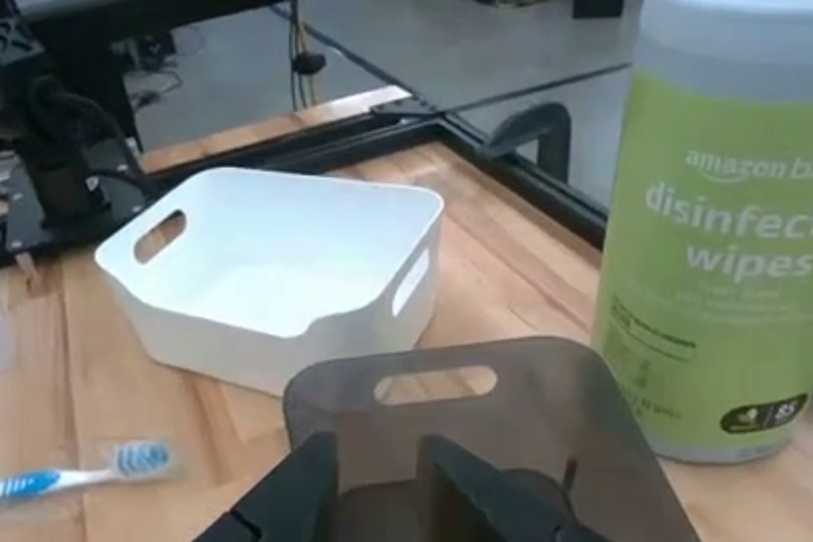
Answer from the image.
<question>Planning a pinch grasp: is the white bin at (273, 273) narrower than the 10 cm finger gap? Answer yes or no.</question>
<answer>no</answer>
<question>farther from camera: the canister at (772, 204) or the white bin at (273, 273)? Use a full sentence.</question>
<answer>Of the canister at (772, 204) and the white bin at (273, 273), the camera is farther from the white bin.</answer>
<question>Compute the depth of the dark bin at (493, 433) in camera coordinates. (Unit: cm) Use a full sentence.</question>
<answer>The photo places the dark bin at (493, 433) at a depth of 31.8 cm.</answer>
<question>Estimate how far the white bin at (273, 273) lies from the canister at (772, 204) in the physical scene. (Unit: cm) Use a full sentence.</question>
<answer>From the canister at (772, 204) to the white bin at (273, 273) it is 33.3 cm.</answer>
